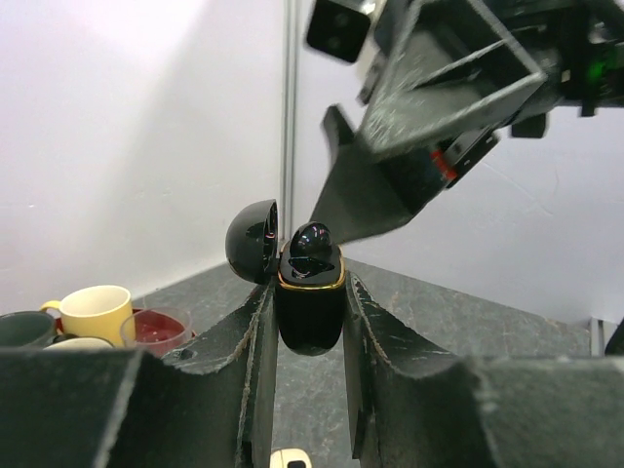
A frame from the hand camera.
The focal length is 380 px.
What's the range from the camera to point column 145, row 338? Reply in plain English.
The depth of point column 145, row 338 is 19.6 inches.

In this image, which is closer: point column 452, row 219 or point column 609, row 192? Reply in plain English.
Between point column 452, row 219 and point column 609, row 192, the lens is nearest to point column 609, row 192.

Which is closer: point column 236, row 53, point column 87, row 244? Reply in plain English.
In this photo, of point column 236, row 53 and point column 87, row 244, the one closer to the camera is point column 87, row 244.

